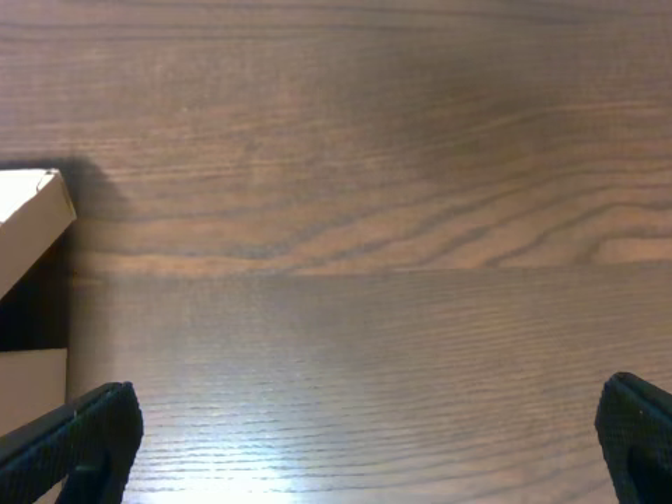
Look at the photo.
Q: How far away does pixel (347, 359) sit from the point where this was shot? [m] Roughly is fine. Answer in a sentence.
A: From where the picture was taken, pixel (347, 359) is about 0.33 m away.
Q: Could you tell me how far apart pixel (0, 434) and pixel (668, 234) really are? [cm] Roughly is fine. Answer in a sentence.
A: Pixel (668, 234) lies at a distance from pixel (0, 434) of about 46 cm.
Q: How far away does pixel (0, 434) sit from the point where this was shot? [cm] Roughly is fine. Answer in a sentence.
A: Pixel (0, 434) is at a depth of 28 cm.
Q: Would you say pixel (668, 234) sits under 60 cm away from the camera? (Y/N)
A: Y
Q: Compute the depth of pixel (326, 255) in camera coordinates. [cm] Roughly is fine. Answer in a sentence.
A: Pixel (326, 255) is at a depth of 34 cm.
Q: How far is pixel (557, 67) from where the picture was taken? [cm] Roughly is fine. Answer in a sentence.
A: Looking through the camera, pixel (557, 67) is about 35 cm away.
